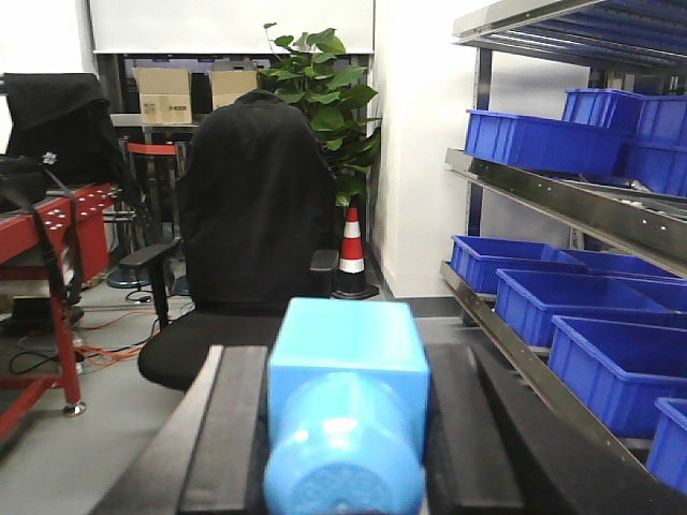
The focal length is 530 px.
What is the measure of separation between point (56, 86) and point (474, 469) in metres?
2.21

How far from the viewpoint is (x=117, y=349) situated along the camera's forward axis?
2.36 meters

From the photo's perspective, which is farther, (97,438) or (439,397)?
(97,438)

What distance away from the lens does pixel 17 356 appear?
2277mm

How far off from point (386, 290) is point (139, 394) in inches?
50.58

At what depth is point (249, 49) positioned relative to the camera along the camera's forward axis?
303.3 centimetres

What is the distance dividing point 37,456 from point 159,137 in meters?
1.77

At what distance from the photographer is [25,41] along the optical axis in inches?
110.92

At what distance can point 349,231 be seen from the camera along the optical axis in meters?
2.84

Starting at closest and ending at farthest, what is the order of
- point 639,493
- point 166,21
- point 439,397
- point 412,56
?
point 639,493 → point 439,397 → point 412,56 → point 166,21

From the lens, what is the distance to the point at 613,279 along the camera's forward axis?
191.8 centimetres

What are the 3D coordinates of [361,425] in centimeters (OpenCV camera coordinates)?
(0.3, 2.8, 8.1)

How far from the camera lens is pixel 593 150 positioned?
1796 millimetres

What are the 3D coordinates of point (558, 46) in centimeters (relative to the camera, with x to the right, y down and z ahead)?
(81.1, -72.9, 201.9)

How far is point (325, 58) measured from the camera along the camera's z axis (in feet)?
9.21

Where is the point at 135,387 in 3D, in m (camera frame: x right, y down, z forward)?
(-0.804, 0.575, 2.082)

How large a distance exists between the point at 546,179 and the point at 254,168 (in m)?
0.93

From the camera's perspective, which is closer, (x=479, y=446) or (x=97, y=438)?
(x=479, y=446)

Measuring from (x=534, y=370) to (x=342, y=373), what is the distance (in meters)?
1.65

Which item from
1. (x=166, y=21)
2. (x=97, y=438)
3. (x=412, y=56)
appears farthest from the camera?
(x=166, y=21)

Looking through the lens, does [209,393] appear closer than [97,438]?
Yes

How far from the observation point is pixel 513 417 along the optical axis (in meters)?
0.08

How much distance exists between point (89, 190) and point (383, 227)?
1.42 m
